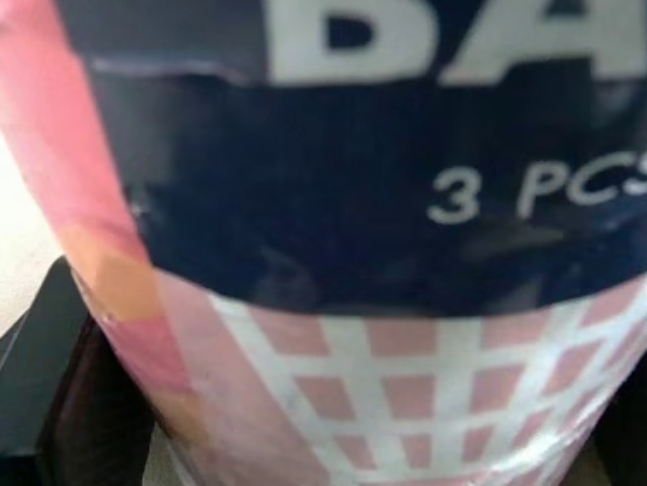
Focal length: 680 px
<question>Estimate the distance from the camera to the spot at pixel [529, 383]. In centimeters, please. Number only.</question>
<answer>5.6</answer>
<question>For this image, determine the depth of the spot at pixel [586, 334]. In centimeters, please. Number only.</question>
<answer>5.4</answer>
<question>I'm trying to tell which is farther from the camera, the spot at pixel [563, 467] or the spot at pixel [326, 347].</question>
<answer>spot at pixel [563, 467]</answer>
